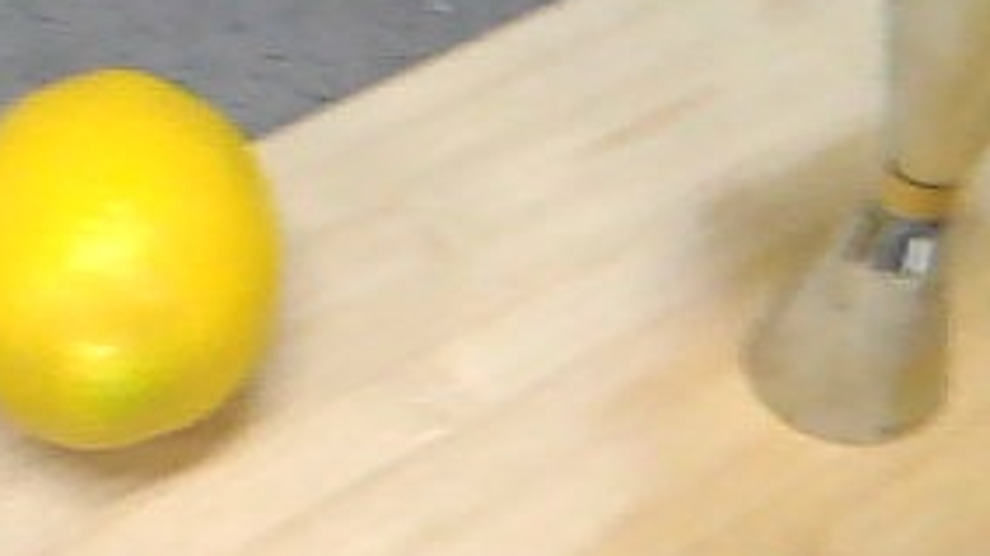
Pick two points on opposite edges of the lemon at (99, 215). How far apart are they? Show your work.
Real span ≈ 6.9 cm
Endpoints: (66, 81), (154, 434)
Span in the image = sqrt((154 - 66)^2 + (434 - 81)^2) = 364 px
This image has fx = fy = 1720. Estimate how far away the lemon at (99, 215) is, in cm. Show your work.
Distance = focal length * real span / span in the image = 1720 * 6.9 / 364 = 32.6 cm
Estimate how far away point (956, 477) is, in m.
0.34
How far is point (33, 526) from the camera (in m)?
0.33
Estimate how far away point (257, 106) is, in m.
0.44
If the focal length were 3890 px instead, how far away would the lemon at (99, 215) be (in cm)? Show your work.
Distance = focal length * real span / span in the image = 3890 * 6.9 / 364 = 73.7 cm
